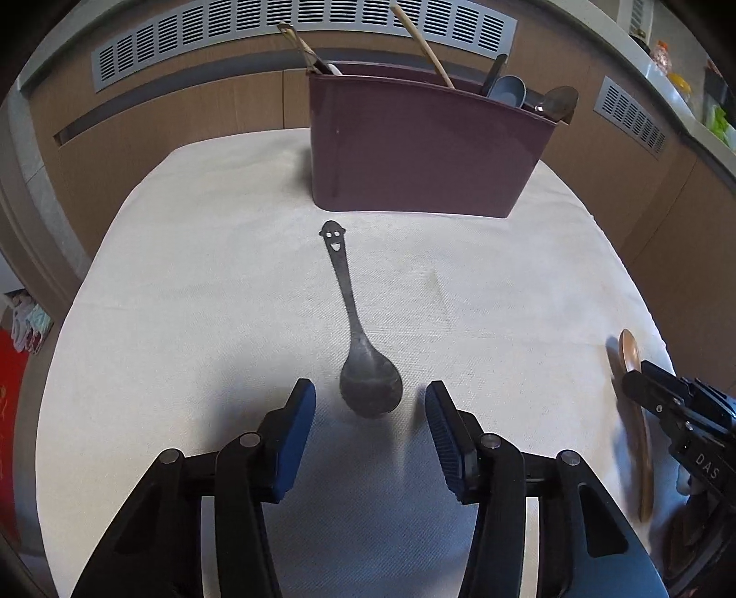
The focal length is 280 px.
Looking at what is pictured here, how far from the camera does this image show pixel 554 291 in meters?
0.179

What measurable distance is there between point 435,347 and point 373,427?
5.3cm

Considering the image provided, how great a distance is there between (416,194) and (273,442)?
18.8 cm

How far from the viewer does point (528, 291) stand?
17.6cm

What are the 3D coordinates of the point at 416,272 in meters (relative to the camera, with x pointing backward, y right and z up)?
(-0.174, 0.030, 0.024)

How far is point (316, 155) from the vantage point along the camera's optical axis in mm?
168

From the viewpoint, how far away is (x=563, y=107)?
0.140 metres

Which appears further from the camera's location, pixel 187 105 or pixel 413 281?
pixel 187 105

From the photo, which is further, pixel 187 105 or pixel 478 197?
pixel 187 105

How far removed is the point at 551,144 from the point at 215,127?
1.685 ft

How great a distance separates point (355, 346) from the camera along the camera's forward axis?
0.462 feet

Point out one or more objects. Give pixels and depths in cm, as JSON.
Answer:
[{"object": "maroon utensil holder", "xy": [427, 152], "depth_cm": 16.7}, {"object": "white cloth", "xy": [207, 299], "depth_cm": 14.7}, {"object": "dark metal spoon", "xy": [356, 335], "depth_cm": 14.4}]

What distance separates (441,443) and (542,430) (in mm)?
80

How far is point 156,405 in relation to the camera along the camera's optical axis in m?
0.107

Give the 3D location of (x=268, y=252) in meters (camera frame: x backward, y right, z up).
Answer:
(-0.171, -0.065, 0.038)

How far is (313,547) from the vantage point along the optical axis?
0.276 ft

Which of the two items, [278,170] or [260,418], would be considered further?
[278,170]

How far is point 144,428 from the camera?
9.9 cm
